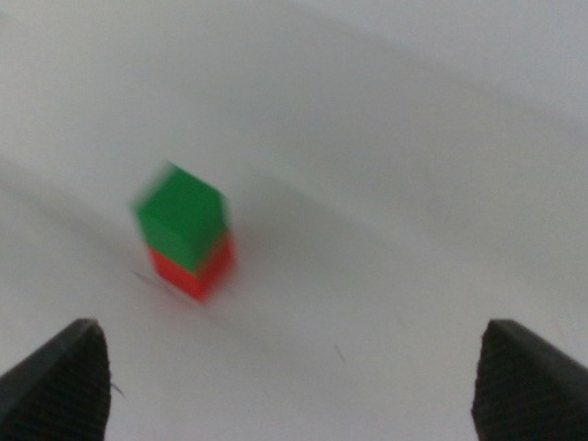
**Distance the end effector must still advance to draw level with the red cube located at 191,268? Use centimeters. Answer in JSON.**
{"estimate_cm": 33}

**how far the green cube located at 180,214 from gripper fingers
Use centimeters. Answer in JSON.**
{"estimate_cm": 34}

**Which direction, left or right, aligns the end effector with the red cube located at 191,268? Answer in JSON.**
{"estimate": "left"}

